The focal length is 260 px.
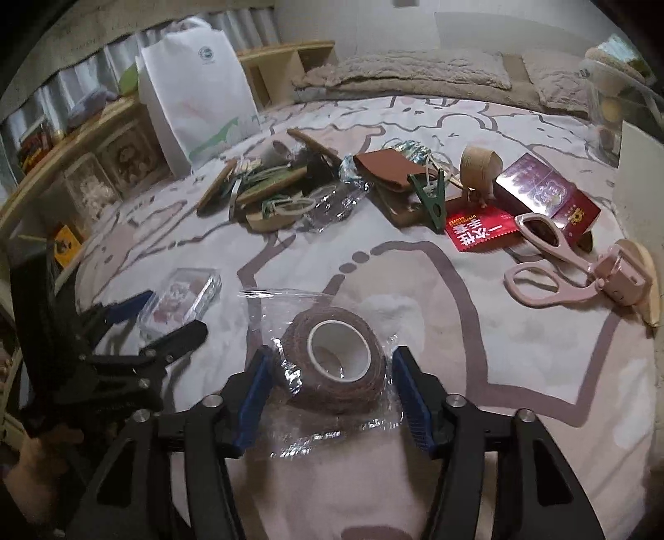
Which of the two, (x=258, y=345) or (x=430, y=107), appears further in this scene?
(x=430, y=107)

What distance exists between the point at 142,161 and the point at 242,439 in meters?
0.870

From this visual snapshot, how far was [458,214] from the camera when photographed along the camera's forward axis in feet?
0.633

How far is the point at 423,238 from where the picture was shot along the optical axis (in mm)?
188

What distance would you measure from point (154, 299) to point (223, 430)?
0.199m

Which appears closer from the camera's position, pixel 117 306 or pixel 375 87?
pixel 117 306

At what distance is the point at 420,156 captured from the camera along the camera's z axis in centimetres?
23.6

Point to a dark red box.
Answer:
(547, 194)

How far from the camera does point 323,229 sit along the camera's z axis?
0.227m

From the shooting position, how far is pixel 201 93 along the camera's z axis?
15.97 inches

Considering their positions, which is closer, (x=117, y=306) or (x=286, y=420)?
(x=286, y=420)

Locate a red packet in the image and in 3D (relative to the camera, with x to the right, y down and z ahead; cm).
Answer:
(481, 231), at (11.2, -4.1, 16.8)

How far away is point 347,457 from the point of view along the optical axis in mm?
93

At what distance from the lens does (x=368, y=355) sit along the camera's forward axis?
0.107 m

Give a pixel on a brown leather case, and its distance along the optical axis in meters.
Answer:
(384, 168), 0.219 meters

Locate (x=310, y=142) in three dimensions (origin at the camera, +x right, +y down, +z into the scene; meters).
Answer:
(-0.027, -0.162, 0.257)

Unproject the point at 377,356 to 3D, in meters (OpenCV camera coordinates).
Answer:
(0.019, 0.032, 0.111)

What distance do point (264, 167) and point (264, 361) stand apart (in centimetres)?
30.9

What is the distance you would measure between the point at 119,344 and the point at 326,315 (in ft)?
0.742

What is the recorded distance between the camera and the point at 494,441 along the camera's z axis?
5.7 cm
